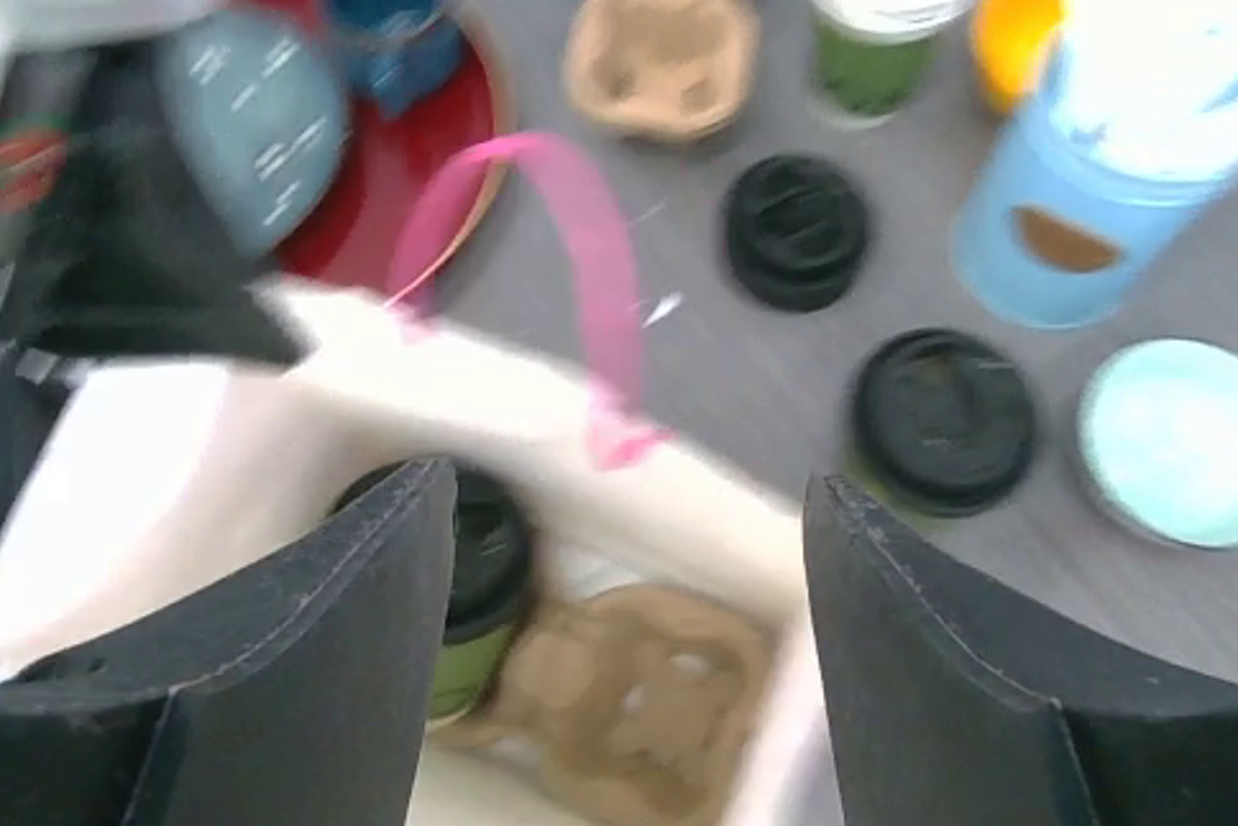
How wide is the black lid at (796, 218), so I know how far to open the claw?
approx. 7.9 cm
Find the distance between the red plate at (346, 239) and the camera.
approx. 61.0 cm
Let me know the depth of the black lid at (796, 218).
approx. 56.8 cm
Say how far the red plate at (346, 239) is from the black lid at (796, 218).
approx. 27.1 cm
